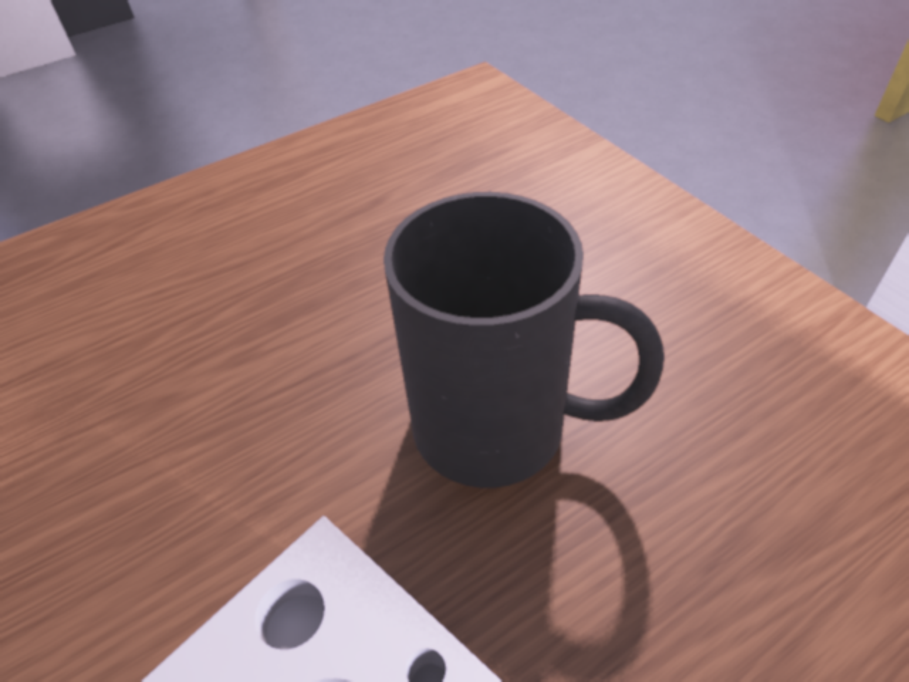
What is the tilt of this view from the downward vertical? about 42°
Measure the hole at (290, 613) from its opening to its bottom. about 14 millimeters
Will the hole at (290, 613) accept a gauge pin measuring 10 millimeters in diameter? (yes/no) yes
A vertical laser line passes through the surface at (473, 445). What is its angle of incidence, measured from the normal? about 90°
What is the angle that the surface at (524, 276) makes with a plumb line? about 0°
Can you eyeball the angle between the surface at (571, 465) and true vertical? about 90°
